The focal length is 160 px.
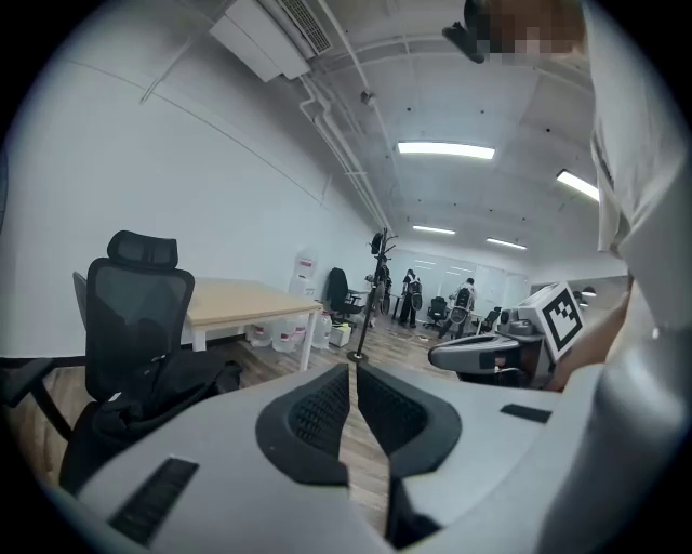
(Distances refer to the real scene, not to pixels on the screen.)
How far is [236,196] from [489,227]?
21.696ft

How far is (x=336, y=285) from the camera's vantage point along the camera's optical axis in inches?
123.56

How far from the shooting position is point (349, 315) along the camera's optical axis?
3402 mm

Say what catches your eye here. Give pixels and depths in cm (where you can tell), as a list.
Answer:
- bag [162, 386]
- wooden desk [240, 301]: 92.5 cm

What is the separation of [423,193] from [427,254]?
205.1cm

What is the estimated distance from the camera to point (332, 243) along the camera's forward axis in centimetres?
320.3

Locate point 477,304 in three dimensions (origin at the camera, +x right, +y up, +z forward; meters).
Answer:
(4.200, -0.828, 4.505)

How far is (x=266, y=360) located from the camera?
58.84 inches

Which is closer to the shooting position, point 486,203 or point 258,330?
point 258,330

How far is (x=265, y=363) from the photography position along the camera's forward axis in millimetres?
1456

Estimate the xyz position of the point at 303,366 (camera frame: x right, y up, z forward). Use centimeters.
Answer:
(-42.2, -80.2, 136.7)

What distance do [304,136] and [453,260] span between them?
5.329 m

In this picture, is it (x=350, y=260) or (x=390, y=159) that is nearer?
(x=390, y=159)

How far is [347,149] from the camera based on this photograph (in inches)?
75.81

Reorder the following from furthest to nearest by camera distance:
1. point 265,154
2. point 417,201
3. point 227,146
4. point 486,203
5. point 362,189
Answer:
point 417,201
point 486,203
point 362,189
point 265,154
point 227,146

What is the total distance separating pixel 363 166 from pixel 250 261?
325.7cm

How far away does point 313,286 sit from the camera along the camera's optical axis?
7.980 feet

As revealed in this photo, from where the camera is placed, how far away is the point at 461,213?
14.329 feet
